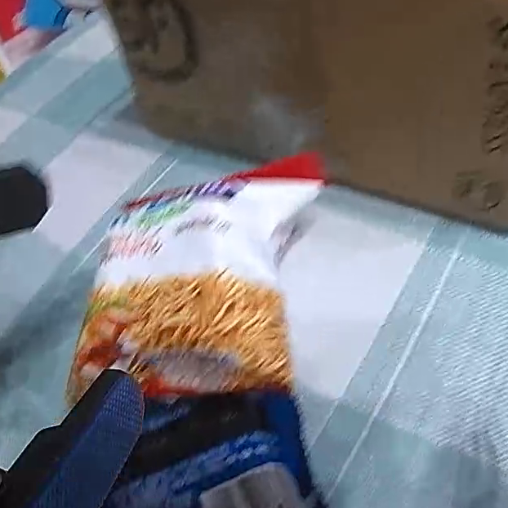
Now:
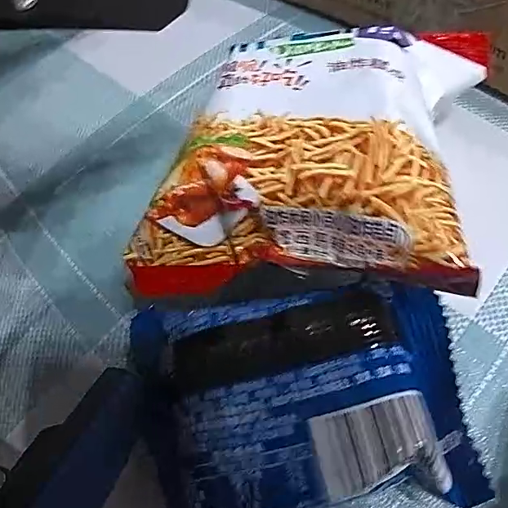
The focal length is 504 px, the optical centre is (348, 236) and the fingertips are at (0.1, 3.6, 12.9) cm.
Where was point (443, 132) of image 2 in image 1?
[301, 244]
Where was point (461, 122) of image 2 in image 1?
[324, 224]
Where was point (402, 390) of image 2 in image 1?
[264, 464]
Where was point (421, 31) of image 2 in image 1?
[270, 159]
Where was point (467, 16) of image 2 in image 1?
[308, 132]
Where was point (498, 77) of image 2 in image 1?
[354, 174]
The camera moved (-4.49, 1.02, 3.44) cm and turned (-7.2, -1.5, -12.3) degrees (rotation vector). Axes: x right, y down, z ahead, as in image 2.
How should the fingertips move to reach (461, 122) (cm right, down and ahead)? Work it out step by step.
Match in image 1: (324, 224)
Lens distortion: small
With the camera's turn undone = (324, 224) rotated by (7.2, 1.5, 12.3) degrees = (347, 157)
Parallax in x = 347 - 461 = -114 px
Pixels from centre = 347 - 348 = -1 px
Depth = (focal length * move right - pixels from centre * move ahead) / parallax = (504 * (-4.49) - (-1) * 3.44) / (-114) = (-2262.96 - (-3.44)) / (-114) = -2259.52 / (-114) = 19.8 cm
Right of the camera ≈ 4.6 cm
Down from the camera ≈ -4.7 cm
Offset = (right, down, depth) - fingertips = (4.6, -4.7, 19.8) - (0.1, 3.6, 12.9) = (4.5, -8.3, 6.9) cm
Between the fingers? no
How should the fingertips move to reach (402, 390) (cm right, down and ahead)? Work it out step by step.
Match in image 1: (264, 464)
Lens distortion: too large to triangulate
Depth ≈ 10.6 cm
Right of the camera ≈ 1.2 cm
Down from the camera ≈ 3.4 cm
Offset = (right, down, depth) - fingertips = (1.2, 3.4, 10.6) - (0.1, 3.6, 12.9) = (1.1, -0.2, -2.3) cm
Between the fingers? yes
